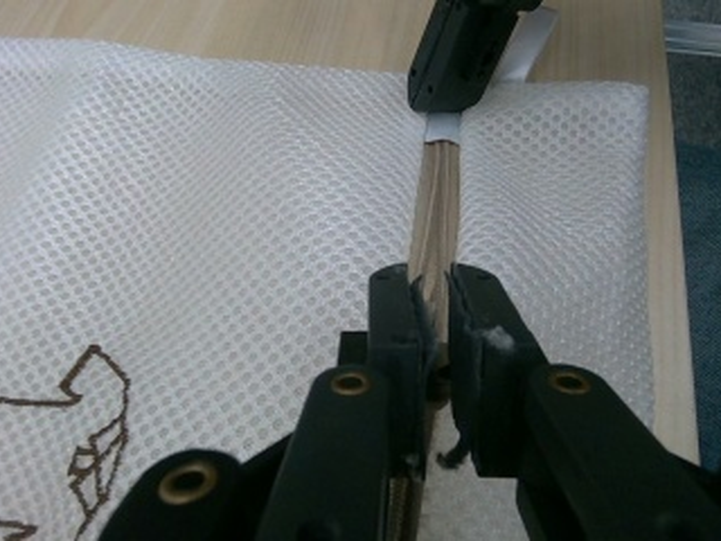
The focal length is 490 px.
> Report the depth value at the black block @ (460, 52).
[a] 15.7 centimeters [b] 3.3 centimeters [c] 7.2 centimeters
[a]
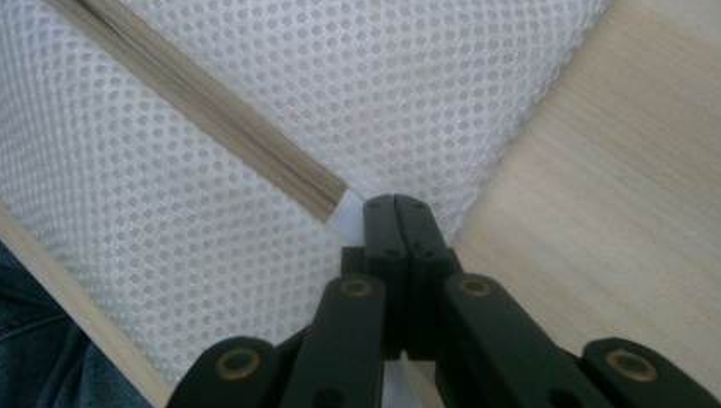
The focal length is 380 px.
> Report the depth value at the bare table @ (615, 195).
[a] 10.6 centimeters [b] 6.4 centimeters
[a]
